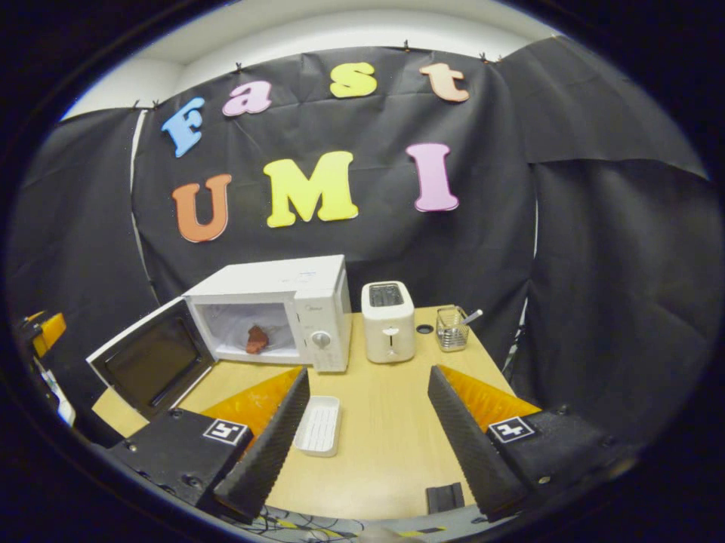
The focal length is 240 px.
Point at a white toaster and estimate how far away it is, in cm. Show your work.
Position in the image: (384, 299)
Edges: (364, 324), (414, 319)
Size in pixels = sqrt((414 - 364)**2 + (324 - 319)**2) = 50 px
Physical size ~ 11.4 cm
Distance from the camera = focal length * physical size / size in pixels = 240 * 11.4 / 50 = 54.7 cm
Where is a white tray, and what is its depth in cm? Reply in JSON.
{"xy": [317, 431], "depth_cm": 35.6}
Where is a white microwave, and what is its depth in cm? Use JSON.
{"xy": [284, 296], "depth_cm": 48.3}
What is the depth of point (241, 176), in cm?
78.9
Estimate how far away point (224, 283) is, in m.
0.57
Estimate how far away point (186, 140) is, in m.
0.69
